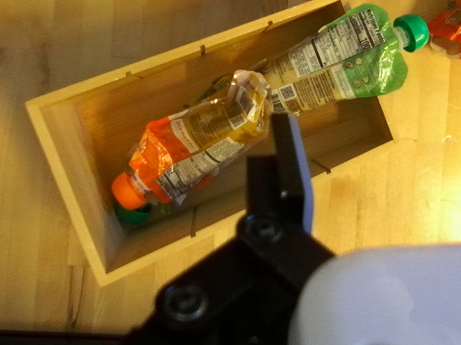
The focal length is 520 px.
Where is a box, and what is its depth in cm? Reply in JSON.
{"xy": [90, 117], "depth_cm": 48.5}
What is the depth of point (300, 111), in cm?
46.0
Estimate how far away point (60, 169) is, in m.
0.370
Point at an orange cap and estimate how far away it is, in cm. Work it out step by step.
Position in the image: (129, 197)
Endpoints: (116, 177), (137, 208)
Span in pixels = √((137 − 116)² + (208 − 177)²) = 37 px
Physical span ≈ 3.1 cm
Distance = focal length × physical span ÷ span in pixels = 520 × 3.1 ÷ 37 = 43.6 cm
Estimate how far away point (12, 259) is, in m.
0.496
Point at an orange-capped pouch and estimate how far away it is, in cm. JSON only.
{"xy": [456, 23], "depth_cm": 48.7}
